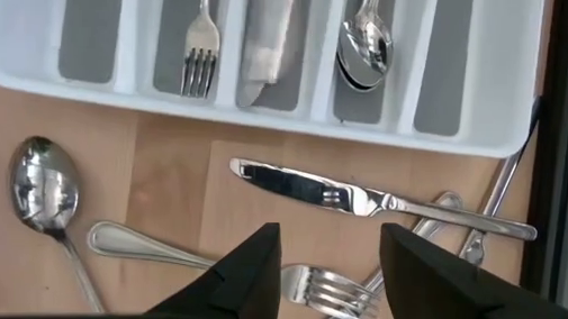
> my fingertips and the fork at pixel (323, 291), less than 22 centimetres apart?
Yes.
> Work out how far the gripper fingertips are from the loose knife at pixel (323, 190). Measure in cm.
14.5 centimetres.
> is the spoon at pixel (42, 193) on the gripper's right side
No.
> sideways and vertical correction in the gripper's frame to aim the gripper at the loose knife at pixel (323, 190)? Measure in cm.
Right 1.1 centimetres, then down 3.9 centimetres.
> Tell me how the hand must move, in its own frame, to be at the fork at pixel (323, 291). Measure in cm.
Right 1.2 centimetres, then down 10.8 centimetres, then forward 11.8 centimetres.
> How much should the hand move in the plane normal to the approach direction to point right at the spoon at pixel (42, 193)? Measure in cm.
Left 16.5 centimetres, then down 3.0 centimetres.
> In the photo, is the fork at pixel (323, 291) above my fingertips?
No.
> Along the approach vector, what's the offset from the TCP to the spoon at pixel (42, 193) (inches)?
4.3 inches.
